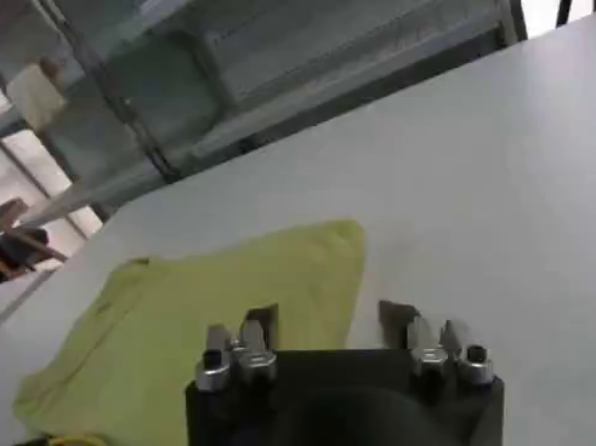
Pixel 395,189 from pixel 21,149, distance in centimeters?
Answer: around 292.5cm
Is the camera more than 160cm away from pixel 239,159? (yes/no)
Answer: no
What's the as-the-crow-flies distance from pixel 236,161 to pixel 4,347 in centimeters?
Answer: around 39.1cm
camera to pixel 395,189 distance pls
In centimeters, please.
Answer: around 33.9cm
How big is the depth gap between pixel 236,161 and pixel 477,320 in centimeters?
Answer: around 45.9cm
